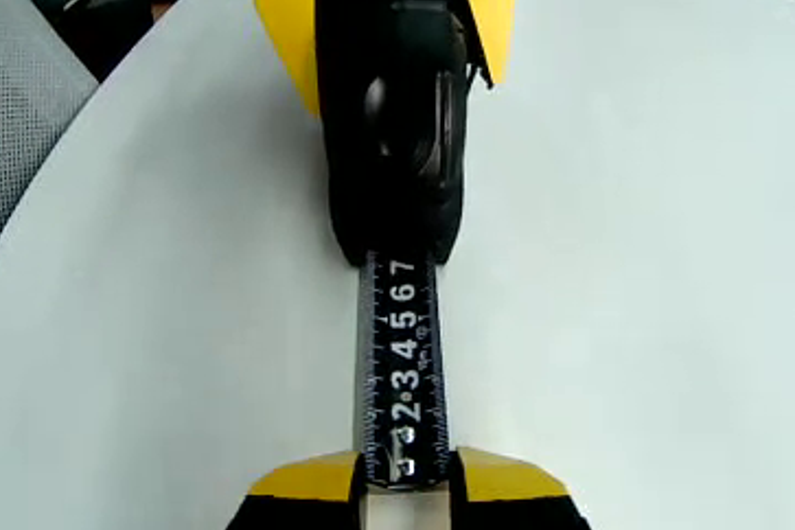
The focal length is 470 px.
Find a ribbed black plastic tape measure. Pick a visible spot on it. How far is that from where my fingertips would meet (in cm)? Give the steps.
Where the fingertips would meet: pixel (410, 447), depth ≈ 12.5 cm
Ribbed black plastic tape measure: pixel (401, 344), depth ≈ 13.4 cm
Forward = object depth - fingertip depth = 13.4 - 12.5 = 0.9 cm
Right of the fingertips ≈ -0.2 cm
Down from the fingertips ≈ -2.9 cm
Total distance = sqrt(forward^2 + right^2 + down^2) = sqrt(0.9^2 + (-0.2)^2 + (-2.9)^2) = 3.0 cm
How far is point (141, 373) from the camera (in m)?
0.145
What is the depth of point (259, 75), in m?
0.260
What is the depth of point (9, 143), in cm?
22.4
